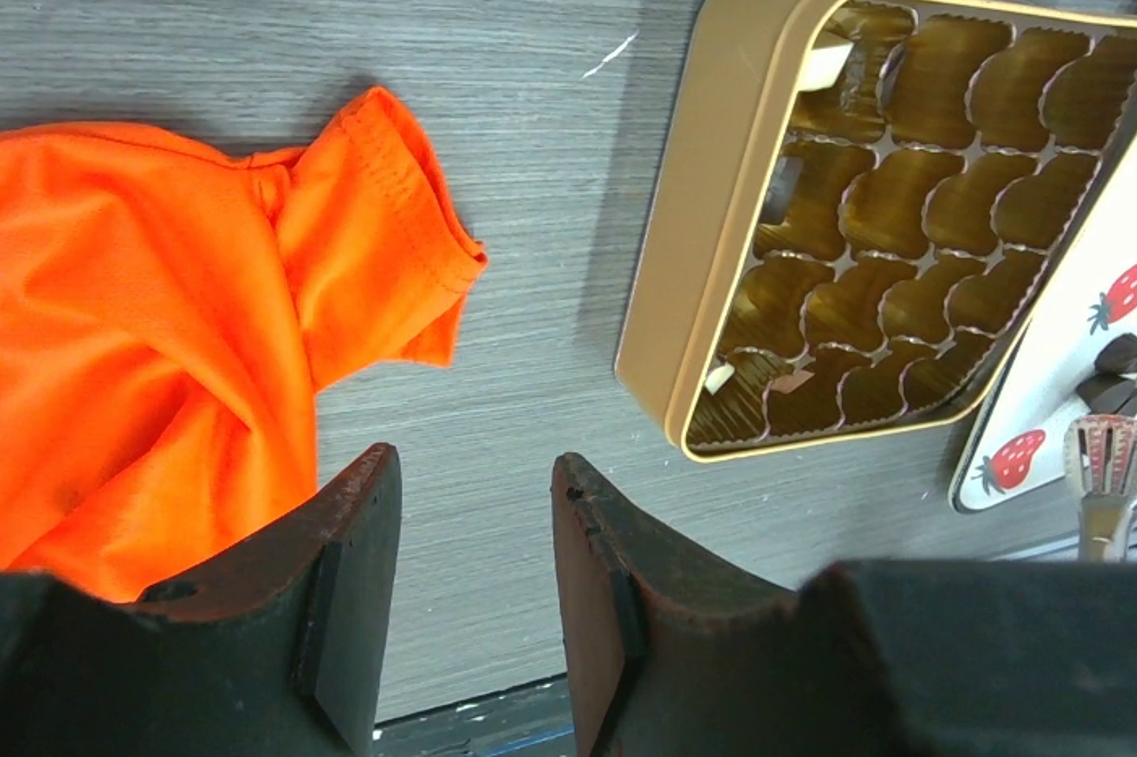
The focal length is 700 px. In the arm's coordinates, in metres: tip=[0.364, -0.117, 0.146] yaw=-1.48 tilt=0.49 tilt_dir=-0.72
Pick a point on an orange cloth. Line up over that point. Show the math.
Orange cloth: pixel (96, 294)
Going straight down, the gripper lands at: (364, 272)
Gap right in the image ≈ -0.080 m
Gap up in the image ≈ 0.005 m, after correcting for the viewing angle (in raw pixels, the point is below the landing spot)
Image right, in the arm's axes = (cos(yaw), sin(yaw)) = (cos(-1.48), sin(-1.48)) = (0.091, -0.996)
Image up, in the arm's axes = (-sin(yaw), cos(yaw)) = (0.996, 0.091)
Move = gap right · image right + gap up · image up = -0.080 · (0.091, -0.996) + 0.005 · (0.996, 0.091) = (-0.002, 0.080) m
New position = tip + move = (0.364, -0.117) + (-0.002, 0.080) = (0.362, -0.037) m
Distance to move = √((-0.002)² + 0.080²) = 0.080 m
Lined up to begin with (within 0.02 m)? 0.080 ≥ 0.02, so no
